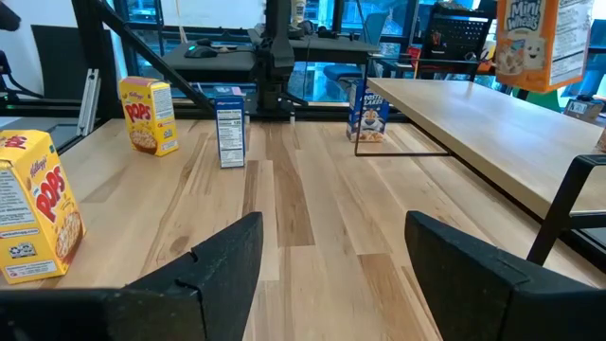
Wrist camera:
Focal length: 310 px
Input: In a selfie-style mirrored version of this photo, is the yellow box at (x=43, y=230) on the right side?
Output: yes
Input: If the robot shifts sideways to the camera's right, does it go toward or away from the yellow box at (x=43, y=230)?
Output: away from
